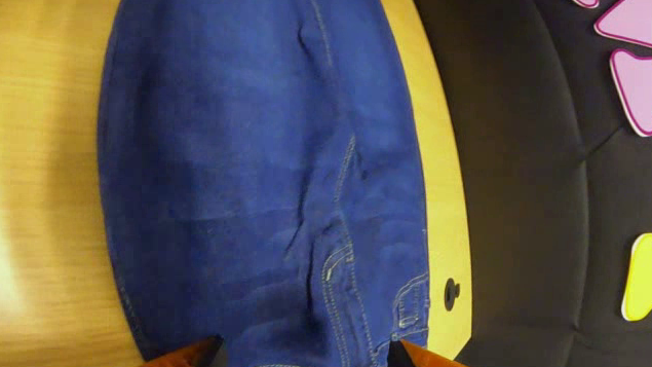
<question>Pixel (36, 241) — depth? Round it.</question>
<answer>~9 centimetres</answer>
<question>distance from pixel (36, 241) to pixel (256, 259)? Round it.</question>
<answer>~11 centimetres</answer>
<question>what's the real distance pixel (279, 65) to pixel (367, 168)
Round it.</question>
<answer>~12 centimetres</answer>
<question>What's the camera's distance to pixel (133, 183)? Round it.</question>
<answer>~13 centimetres</answer>
<question>Along the viewing direction, how far away is pixel (367, 168)? Round it.</question>
<answer>~27 centimetres</answer>
